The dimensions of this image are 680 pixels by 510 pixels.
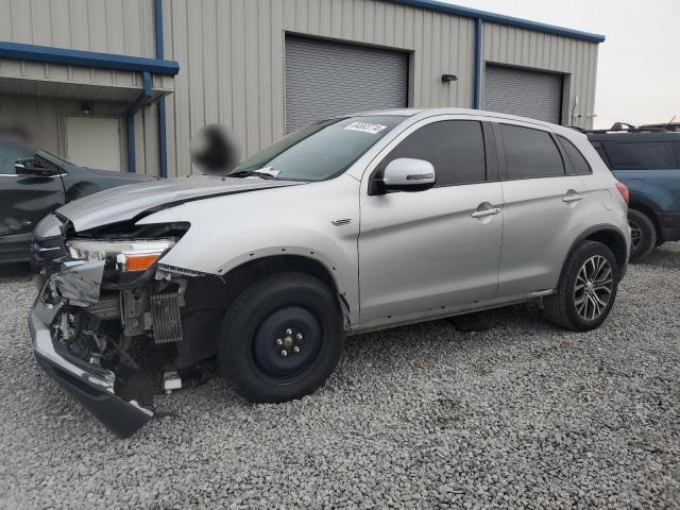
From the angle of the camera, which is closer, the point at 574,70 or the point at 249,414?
the point at 249,414

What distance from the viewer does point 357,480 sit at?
2.45 meters

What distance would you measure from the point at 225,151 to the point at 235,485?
26.3 ft

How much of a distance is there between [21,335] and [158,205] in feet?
7.40

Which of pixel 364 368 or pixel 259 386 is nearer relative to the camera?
pixel 259 386

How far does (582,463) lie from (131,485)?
2.02m

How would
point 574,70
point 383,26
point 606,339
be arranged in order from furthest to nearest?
point 574,70
point 383,26
point 606,339

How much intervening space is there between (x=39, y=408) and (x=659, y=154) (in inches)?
323

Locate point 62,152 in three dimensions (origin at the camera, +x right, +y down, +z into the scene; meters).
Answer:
(-4.69, -1.73, 9.51)

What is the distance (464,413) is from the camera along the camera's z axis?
3098 mm

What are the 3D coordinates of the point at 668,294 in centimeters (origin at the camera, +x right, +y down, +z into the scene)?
(357, 43, 611)

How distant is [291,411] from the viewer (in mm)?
3053

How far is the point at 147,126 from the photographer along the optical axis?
33.1ft

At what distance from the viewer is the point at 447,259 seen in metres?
3.59

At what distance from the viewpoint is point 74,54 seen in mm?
7406

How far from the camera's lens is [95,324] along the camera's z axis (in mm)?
2797

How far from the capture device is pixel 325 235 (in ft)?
10.1

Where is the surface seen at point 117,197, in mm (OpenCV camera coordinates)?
(-1232, -320, 3115)

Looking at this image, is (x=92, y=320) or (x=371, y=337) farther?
(x=371, y=337)

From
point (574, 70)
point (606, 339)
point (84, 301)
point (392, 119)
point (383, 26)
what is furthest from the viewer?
point (574, 70)

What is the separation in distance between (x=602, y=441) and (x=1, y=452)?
2905 mm

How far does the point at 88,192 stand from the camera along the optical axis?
6219mm

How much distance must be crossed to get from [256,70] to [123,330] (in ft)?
29.6
